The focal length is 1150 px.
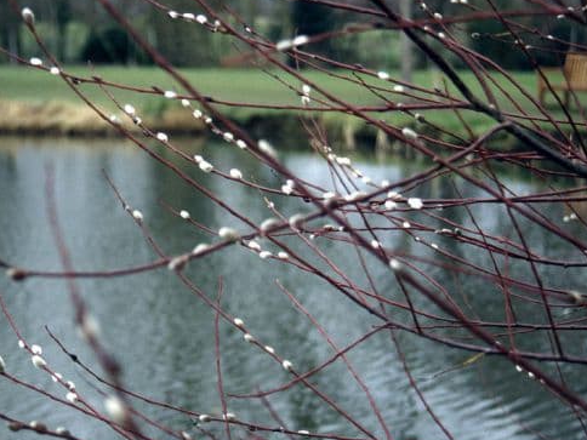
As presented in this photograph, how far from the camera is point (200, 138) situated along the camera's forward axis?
21.4 m

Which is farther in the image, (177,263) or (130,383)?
(130,383)

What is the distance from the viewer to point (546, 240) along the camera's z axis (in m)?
11.1

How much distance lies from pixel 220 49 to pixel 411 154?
1822cm

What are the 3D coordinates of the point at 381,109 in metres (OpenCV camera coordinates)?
(0.14, -0.17, 1.79)

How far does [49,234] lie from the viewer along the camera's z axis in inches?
465

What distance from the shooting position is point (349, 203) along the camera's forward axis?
1508 millimetres

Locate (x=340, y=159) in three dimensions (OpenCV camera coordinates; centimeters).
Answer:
(10, -13, 243)

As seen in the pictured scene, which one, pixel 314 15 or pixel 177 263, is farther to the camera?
pixel 314 15

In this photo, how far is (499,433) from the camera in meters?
6.30

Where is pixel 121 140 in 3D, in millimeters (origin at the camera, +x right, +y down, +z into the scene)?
(-3306, -1542, 22103)

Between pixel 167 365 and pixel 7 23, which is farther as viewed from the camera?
pixel 7 23

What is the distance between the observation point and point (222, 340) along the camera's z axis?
8029 mm

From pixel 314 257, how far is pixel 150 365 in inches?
128

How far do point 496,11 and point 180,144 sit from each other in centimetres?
1796

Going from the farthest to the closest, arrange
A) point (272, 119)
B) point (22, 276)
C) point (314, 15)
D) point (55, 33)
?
point (55, 33)
point (314, 15)
point (272, 119)
point (22, 276)

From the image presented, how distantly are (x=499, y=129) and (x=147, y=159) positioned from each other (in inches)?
705

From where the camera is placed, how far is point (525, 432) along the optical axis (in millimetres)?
6284

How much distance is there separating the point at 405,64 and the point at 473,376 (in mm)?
17821

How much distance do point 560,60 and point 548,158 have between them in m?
1.22

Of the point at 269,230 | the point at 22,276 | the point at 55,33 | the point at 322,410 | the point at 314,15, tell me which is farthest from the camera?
the point at 55,33

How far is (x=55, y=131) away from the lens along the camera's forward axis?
22.6 metres

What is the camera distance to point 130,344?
7944 mm
